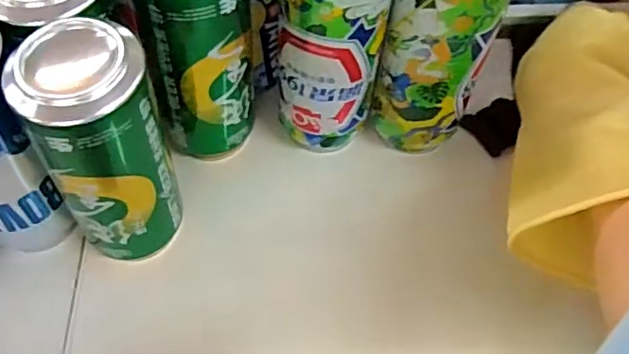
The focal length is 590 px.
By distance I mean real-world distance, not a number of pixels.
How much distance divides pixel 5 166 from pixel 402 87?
0.24 meters

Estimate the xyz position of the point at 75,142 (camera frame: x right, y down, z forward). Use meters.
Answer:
(-0.108, -0.016, 0.257)

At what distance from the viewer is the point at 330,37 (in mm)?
324

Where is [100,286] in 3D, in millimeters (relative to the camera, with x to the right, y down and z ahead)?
(-137, 68, 373)

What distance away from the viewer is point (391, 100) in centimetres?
39.4

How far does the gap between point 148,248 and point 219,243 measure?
0.178 ft

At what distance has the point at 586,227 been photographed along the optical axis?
31.7 centimetres

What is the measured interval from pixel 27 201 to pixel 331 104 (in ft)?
0.63

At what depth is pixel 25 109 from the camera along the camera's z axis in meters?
0.26

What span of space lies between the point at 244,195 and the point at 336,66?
0.12 metres

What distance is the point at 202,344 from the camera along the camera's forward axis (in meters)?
0.37

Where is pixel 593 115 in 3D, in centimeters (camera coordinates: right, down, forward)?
(15.3, -3.6, 34.7)

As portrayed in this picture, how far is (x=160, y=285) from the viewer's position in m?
0.38

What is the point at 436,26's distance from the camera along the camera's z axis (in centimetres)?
32.5

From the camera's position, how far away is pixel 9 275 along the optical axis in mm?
371

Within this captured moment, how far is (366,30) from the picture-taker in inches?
12.94
